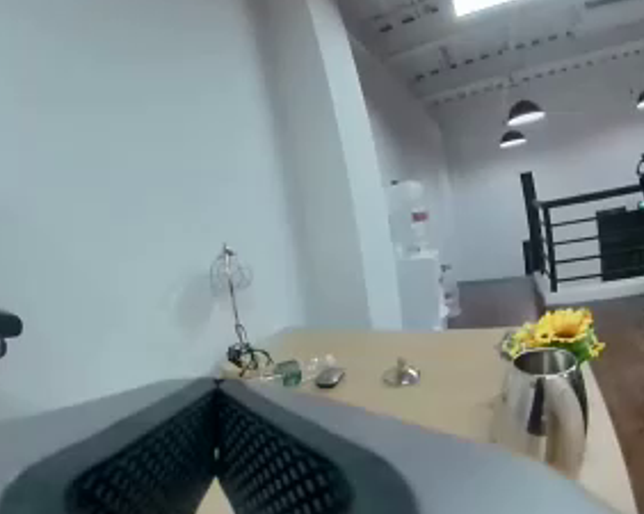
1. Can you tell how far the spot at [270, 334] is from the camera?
1.35 m
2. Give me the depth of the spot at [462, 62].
4.50 m
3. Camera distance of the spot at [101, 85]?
0.72 m
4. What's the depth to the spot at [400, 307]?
2.08 m
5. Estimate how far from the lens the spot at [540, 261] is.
4.11 m
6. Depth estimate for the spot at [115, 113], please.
0.76 m
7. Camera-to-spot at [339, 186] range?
1.57 m
